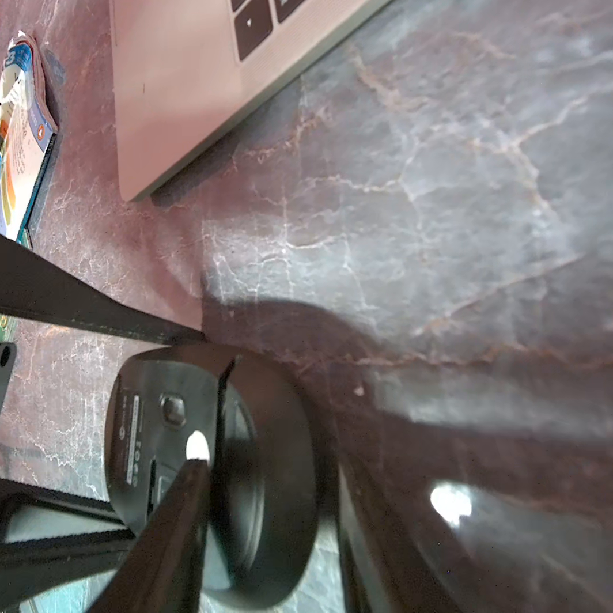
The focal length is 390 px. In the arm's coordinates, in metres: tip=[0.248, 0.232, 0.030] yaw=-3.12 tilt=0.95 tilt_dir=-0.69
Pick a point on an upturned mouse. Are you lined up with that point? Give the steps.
Upturned mouse: at (260, 419)
Spot straight below the gripper: (270, 481)
Gap right in the picture ≈ 0.003 m
Gap up in the picture ≈ 0.016 m
Picture right, in the arm's axes = (cos(yaw), sin(yaw)) = (cos(-3.12), sin(-3.12)) = (-1.000, -0.022)
Picture up, in the arm's axes = (-sin(yaw), cos(yaw)) = (0.022, -1.000)
Move = gap right × picture right + gap up × picture up = 0.003 × (-1.000, -0.022) + 0.016 × (0.022, -1.000) = (-0.003, -0.016) m
Goal = tip + move = (0.248, 0.232) + (-0.003, -0.016) = (0.245, 0.216) m
Length of the move = √((-0.003)² + (-0.016)²) = 0.016 m
Lined up (within 0.02 m)? 0.016 < 0.02, so yes
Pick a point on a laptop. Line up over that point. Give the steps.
Laptop: at (176, 71)
Spot straight below the gripper: (270, 481)
Gap right in the picture ≈ -0.066 m
Gap up in the picture ≈ 0.129 m
Picture right, in the arm's axes = (cos(yaw), sin(yaw)) = (cos(-3.12), sin(-3.12)) = (-1.000, -0.022)
Picture up, in the arm's axes = (-sin(yaw), cos(yaw)) = (0.022, -1.000)
Move = gap right × picture right + gap up × picture up = -0.066 × (-1.000, -0.022) + 0.129 × (0.022, -1.000) = (0.069, -0.128) m
Goal = tip + move = (0.248, 0.232) + (0.069, -0.128) = (0.317, 0.104) m
Length of the move = √(0.069² + (-0.128)²) = 0.145 m
Lined up already (within 0.02 m)? 0.145 ≥ 0.02, so no
